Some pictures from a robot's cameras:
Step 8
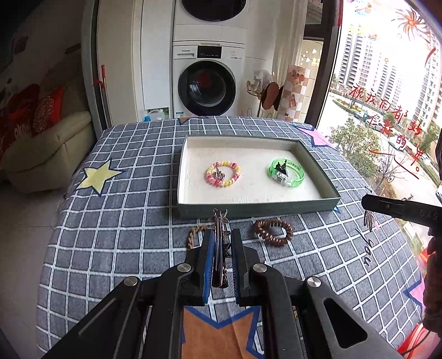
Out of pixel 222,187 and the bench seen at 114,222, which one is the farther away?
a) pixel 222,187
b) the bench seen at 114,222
a

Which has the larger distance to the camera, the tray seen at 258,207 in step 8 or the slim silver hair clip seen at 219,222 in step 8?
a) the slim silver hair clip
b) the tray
b

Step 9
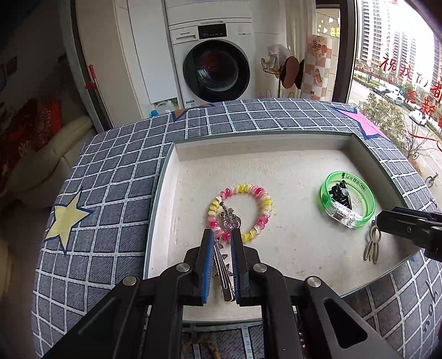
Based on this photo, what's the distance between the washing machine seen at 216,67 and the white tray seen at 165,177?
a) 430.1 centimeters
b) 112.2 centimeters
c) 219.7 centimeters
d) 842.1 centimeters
b

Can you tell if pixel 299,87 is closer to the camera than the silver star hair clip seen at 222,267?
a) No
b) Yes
a

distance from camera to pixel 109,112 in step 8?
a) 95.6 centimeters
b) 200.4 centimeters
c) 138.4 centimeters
a

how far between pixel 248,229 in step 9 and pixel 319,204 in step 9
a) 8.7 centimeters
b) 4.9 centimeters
a

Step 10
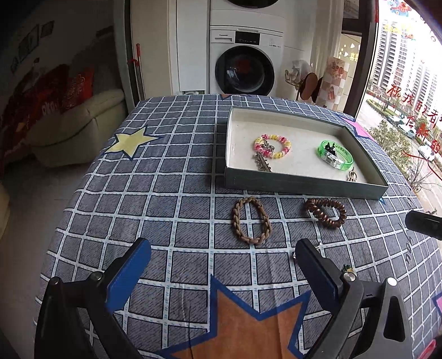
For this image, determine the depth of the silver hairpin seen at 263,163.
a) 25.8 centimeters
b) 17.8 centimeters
a

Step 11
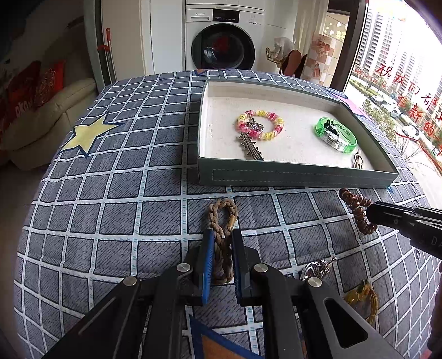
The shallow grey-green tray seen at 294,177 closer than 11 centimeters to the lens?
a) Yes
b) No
b

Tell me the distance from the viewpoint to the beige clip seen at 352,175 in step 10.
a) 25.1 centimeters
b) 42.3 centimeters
a

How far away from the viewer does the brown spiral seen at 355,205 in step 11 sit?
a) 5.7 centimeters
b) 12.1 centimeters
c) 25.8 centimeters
b

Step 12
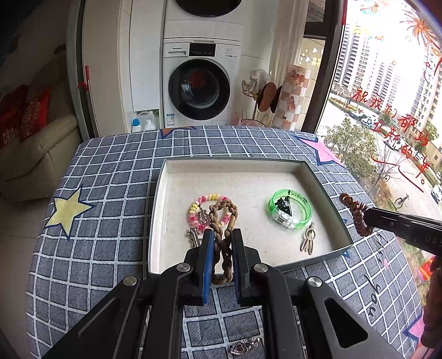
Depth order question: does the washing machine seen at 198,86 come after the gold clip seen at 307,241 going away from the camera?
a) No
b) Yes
b

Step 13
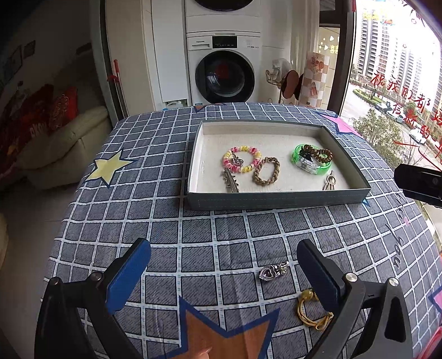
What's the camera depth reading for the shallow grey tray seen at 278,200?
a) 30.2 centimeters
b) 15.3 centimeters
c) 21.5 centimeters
c

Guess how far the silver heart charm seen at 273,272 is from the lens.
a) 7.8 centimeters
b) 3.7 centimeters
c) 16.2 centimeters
c

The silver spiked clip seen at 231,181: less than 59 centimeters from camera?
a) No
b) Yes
b

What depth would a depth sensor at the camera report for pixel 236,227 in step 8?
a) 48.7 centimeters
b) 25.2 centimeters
b

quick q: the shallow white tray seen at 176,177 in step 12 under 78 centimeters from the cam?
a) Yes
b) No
a

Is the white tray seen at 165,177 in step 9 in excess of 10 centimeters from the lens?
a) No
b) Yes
b

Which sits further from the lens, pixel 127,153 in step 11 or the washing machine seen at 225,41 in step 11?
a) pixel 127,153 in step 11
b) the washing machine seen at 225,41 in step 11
b

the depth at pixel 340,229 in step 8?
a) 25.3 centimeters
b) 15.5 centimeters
a

